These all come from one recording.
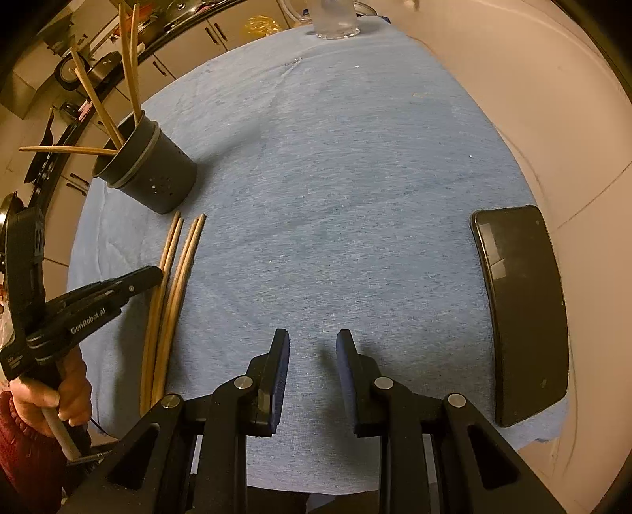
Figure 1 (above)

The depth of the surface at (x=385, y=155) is 0.184m.
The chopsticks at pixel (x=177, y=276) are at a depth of 0.203m.
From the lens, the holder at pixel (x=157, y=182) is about 0.194m away.
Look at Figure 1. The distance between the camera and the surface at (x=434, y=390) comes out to 0.133m.
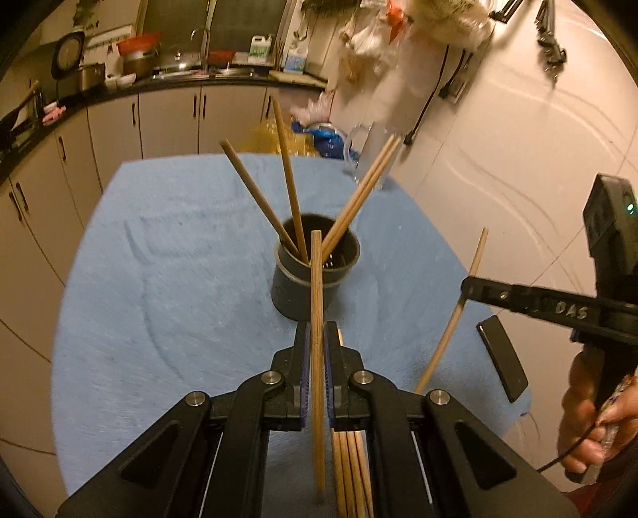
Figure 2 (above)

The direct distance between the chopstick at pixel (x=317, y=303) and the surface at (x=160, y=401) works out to 0.197m.
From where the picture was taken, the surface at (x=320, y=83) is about 1.141m away.
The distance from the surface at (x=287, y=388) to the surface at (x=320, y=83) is 1.537m.
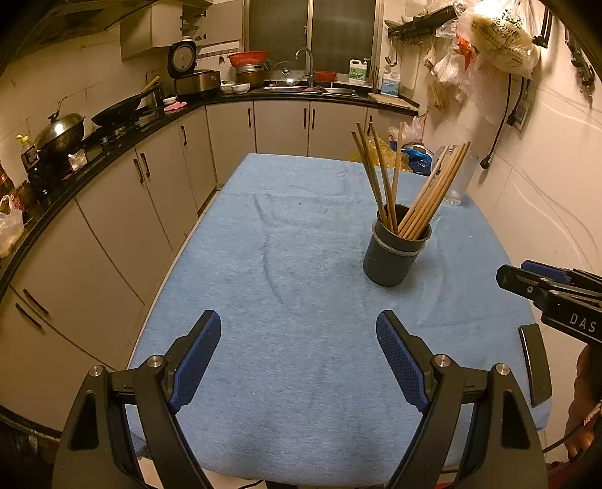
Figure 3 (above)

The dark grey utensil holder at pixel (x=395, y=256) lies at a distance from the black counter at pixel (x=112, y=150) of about 1.067m.
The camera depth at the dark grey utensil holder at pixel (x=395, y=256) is 0.288m.
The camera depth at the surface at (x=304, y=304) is 0.308m.
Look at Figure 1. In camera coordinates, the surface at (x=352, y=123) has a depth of 0.202m.
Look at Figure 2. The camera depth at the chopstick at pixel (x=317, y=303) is 0.130m.
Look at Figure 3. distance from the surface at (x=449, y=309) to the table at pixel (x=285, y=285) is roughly 0.264m
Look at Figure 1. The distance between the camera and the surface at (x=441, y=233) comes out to 0.158m.
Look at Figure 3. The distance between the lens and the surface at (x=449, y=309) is 0.304m.
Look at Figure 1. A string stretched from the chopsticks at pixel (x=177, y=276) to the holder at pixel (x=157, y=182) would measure 0.098m.
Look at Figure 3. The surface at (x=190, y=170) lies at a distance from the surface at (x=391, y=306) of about 1.425m.
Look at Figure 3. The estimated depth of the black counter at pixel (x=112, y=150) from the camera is 0.658m.
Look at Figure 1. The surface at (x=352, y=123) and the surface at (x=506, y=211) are 0.161m apart.
